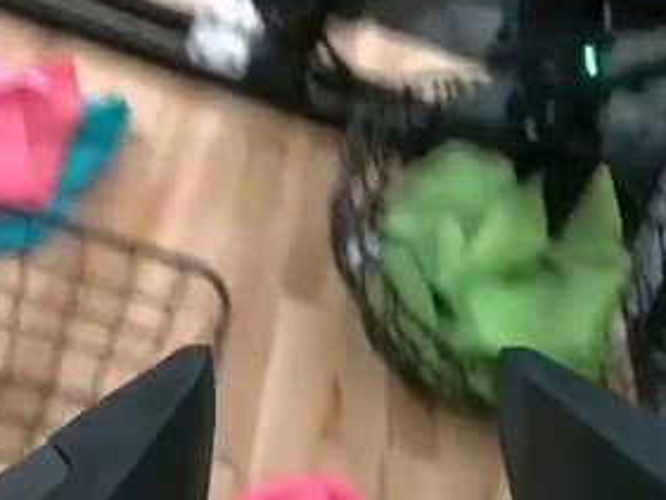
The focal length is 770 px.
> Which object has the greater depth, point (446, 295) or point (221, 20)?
Point (221, 20).
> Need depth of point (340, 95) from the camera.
0.731 m.
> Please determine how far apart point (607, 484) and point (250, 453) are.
0.448 m.
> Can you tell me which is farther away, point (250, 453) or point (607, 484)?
Point (250, 453).
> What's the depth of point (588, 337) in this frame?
0.548 m.
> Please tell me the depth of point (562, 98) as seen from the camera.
0.488 m.
